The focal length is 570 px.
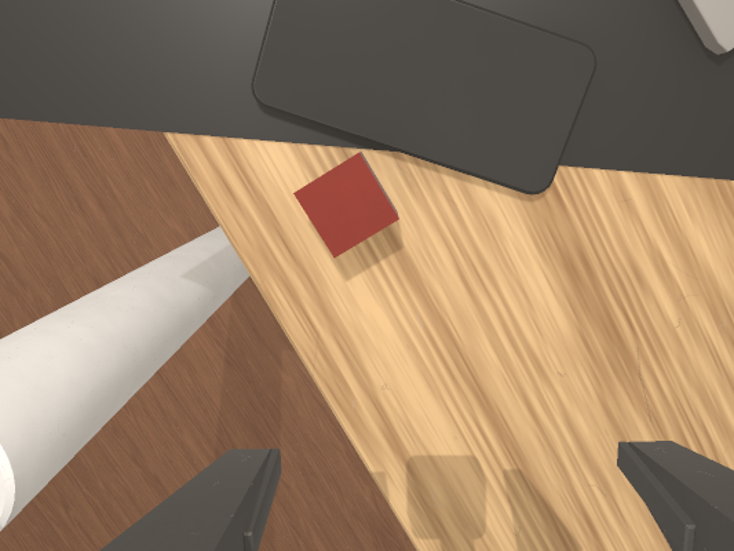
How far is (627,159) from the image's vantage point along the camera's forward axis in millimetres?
267

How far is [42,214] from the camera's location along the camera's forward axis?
1.124 metres

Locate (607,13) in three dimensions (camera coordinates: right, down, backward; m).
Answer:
(0.109, -0.118, -0.253)

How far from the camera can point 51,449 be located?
325mm

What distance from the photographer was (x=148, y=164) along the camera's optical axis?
109.9 centimetres

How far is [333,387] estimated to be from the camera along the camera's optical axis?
29.7 cm

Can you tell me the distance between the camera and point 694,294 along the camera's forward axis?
28.2cm

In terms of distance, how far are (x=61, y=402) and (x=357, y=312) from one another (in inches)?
7.54

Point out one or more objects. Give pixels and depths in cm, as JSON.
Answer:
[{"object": "block", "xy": [347, 204], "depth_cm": 24.3}, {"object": "phone", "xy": [420, 72], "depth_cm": 25.2}]

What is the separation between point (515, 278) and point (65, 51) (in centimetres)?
23.8

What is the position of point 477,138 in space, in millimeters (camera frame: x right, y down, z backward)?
(50, -63, -258)

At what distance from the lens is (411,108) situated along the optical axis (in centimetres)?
25.6

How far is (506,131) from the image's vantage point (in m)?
0.258
